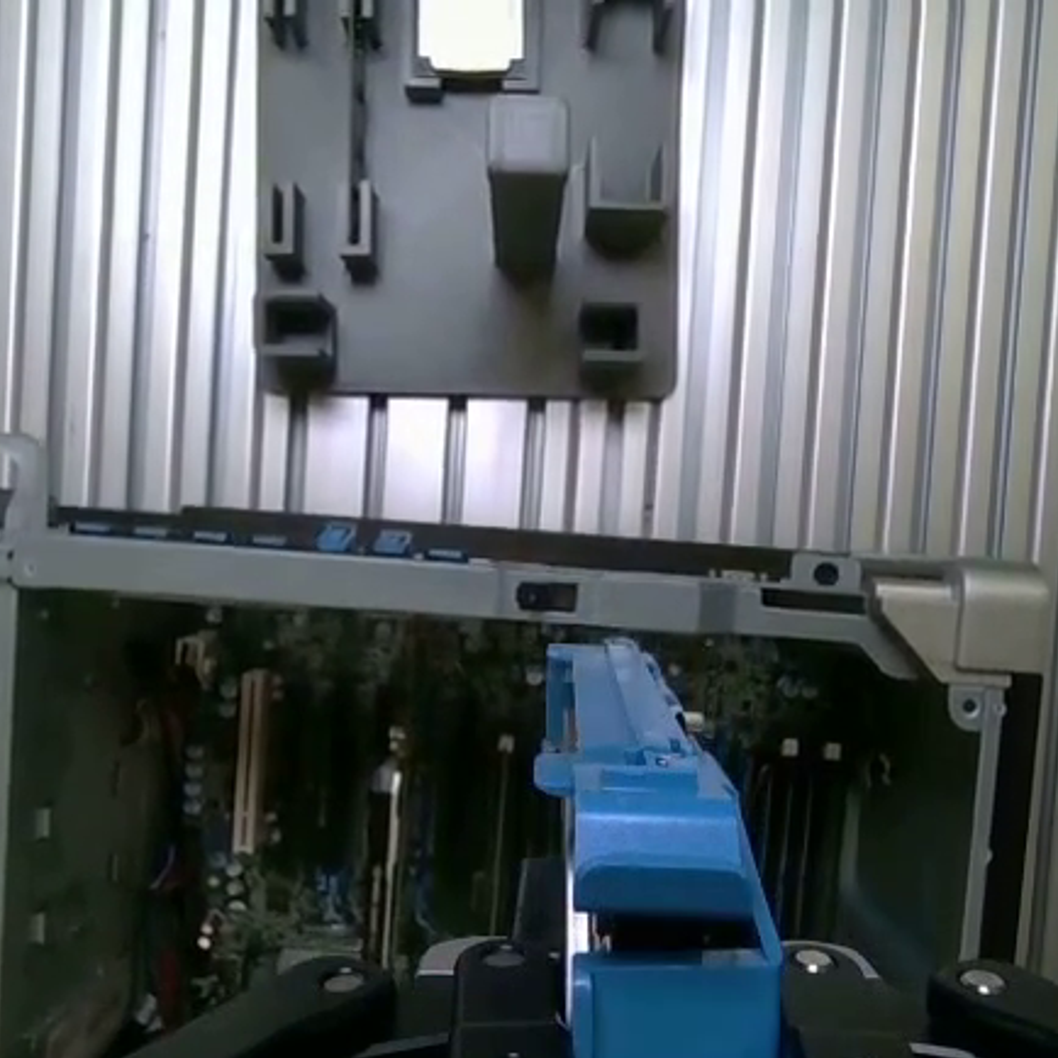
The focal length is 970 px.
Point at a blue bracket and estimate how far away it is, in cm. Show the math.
Location: (674, 1025)
Opposite edges: (574, 909), (760, 883)
Size in pixels = sqrt((760 - 574)^2 + (909 - 883)^2) = 188 px
Real size ≈ 2.1 cm
Depth = focal length * real size / size in pixels = 970 * 2.1 / 188 = 10.8 cm
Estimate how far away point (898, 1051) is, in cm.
9.4
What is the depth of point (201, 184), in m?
0.47
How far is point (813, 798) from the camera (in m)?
0.47
